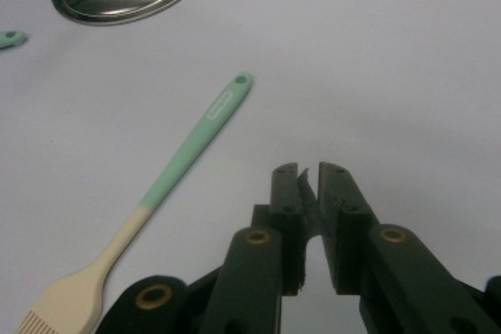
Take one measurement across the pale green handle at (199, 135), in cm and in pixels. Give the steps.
Real size ≈ 11.3 cm
Edge pixels: (143, 206), (250, 74)
Size in pixels = sqrt((250 - 143)^2 + (206 - 74)^2) = 170 px
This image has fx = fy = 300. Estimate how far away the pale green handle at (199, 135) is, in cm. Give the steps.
Depth = focal length * real size / size in pixels = 300 * 11.3 / 170 = 19.9 cm
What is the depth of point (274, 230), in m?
0.076
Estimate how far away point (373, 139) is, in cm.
18.9
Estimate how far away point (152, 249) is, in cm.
16.6
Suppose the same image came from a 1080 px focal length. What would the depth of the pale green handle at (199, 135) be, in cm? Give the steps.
Depth = focal length * real size / size in pixels = 1080 * 11.3 / 170 = 71.8 cm
